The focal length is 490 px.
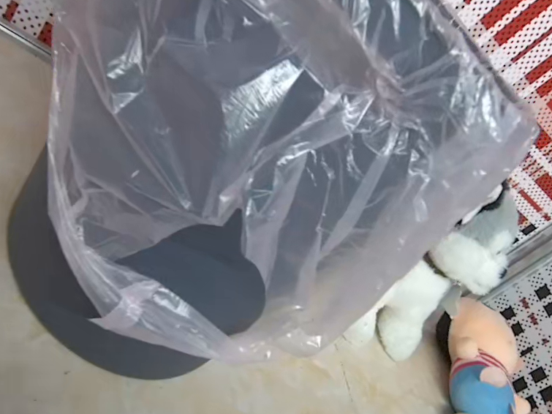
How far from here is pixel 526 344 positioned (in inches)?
32.19

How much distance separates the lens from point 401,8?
0.175 m

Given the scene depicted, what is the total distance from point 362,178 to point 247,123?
0.171 feet

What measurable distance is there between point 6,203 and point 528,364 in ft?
2.601

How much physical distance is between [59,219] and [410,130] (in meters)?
0.166

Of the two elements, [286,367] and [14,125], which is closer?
[14,125]

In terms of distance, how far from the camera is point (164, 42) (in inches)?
7.69

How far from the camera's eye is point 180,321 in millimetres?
271

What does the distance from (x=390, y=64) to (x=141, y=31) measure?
0.098m

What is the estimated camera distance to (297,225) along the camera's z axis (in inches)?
8.50

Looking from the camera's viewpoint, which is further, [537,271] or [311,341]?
[537,271]

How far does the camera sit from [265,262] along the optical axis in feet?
0.744

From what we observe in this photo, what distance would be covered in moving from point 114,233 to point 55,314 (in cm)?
11.4

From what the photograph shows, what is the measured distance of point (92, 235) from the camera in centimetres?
24.0

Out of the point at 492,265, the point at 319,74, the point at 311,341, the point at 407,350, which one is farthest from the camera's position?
the point at 407,350

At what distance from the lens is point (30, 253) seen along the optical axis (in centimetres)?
31.5

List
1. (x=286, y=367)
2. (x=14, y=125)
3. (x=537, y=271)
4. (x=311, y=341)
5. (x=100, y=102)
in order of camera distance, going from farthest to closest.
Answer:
(x=537, y=271) → (x=286, y=367) → (x=14, y=125) → (x=311, y=341) → (x=100, y=102)

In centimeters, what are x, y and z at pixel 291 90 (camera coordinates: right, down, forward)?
(0.6, -4.2, 19.0)

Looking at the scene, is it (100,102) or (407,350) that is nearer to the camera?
(100,102)

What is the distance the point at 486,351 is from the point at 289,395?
1.074 feet

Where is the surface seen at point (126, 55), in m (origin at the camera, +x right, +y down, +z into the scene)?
(-0.059, -0.056, 0.202)

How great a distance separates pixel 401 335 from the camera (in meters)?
0.597

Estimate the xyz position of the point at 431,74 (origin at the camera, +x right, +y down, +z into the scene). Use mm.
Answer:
(59, -46, 184)
